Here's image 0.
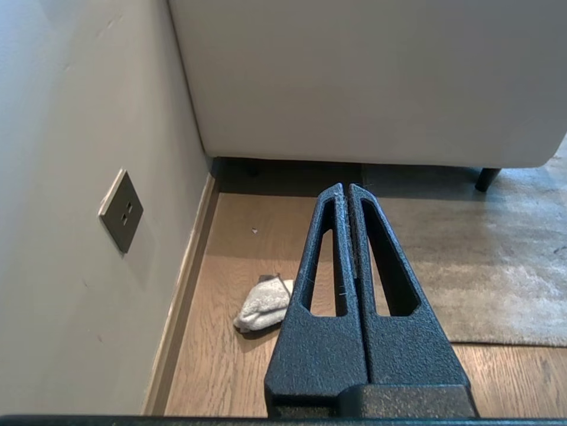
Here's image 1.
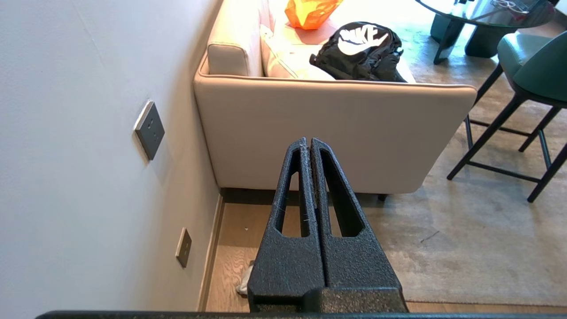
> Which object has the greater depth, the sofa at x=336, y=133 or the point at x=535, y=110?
Comparing the point at x=535, y=110 and the sofa at x=336, y=133, the more distant object is the point at x=535, y=110.
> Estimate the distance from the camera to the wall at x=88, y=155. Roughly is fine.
From the lens, the wall at x=88, y=155 is about 0.39 m away.
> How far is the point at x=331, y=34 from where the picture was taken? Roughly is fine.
Along the camera's viewing axis, the point at x=331, y=34 is 1.57 m out.
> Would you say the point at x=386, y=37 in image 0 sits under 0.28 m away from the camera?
No
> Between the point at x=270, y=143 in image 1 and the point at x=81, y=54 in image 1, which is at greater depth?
Between the point at x=270, y=143 in image 1 and the point at x=81, y=54 in image 1, the object deeper in the scene is the point at x=270, y=143 in image 1.
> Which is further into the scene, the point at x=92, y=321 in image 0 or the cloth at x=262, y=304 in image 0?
Looking at the point at x=92, y=321 in image 0 and the cloth at x=262, y=304 in image 0, the one further back is the cloth at x=262, y=304 in image 0.
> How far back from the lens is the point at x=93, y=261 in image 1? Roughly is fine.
Relative to the camera, the point at x=93, y=261 in image 1 sits at a depth of 0.40 m.
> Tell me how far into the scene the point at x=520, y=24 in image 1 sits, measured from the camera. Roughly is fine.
The point at x=520, y=24 in image 1 appears at a camera distance of 1.74 m.
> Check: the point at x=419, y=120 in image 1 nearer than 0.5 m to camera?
No
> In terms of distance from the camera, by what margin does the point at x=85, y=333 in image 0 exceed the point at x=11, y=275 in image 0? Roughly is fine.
Along the depth axis, the point at x=85, y=333 in image 0 lies beyond the point at x=11, y=275 in image 0 by 0.12 m.
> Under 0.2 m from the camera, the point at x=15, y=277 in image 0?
No
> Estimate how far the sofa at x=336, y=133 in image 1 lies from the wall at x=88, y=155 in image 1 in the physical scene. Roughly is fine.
The distance separating the wall at x=88, y=155 in image 1 and the sofa at x=336, y=133 in image 1 is roughly 0.71 m.
